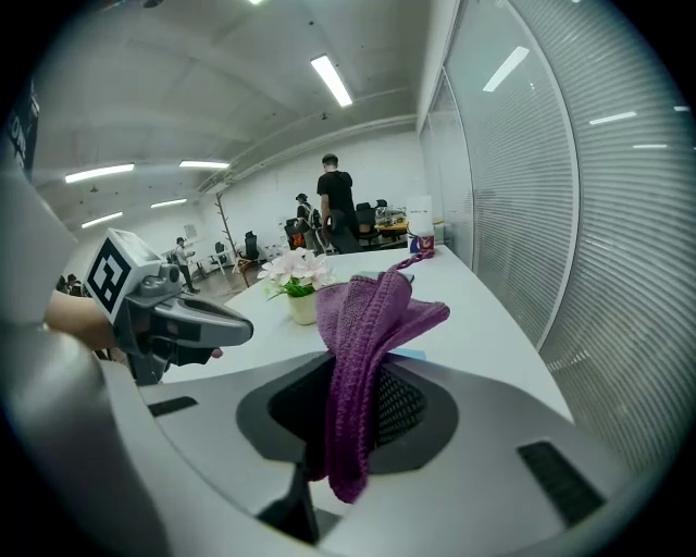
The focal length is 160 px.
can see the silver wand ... N
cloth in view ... Y
